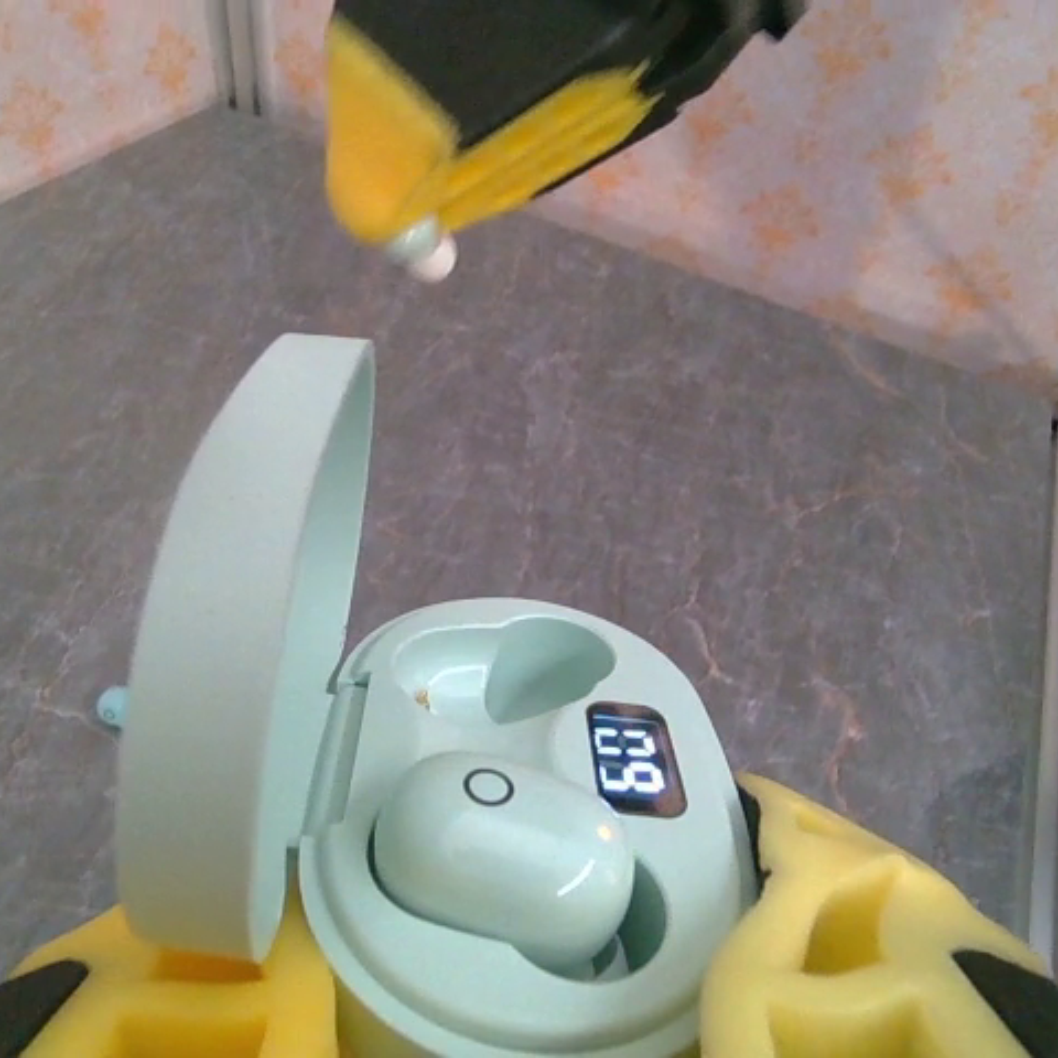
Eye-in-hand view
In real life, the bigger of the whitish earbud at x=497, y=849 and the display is the whitish earbud.
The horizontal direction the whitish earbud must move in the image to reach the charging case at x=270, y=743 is left.
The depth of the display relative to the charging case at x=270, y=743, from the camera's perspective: farther.
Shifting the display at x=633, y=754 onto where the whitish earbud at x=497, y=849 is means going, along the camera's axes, 1 cm to the left, 0 cm down and 2 cm back.
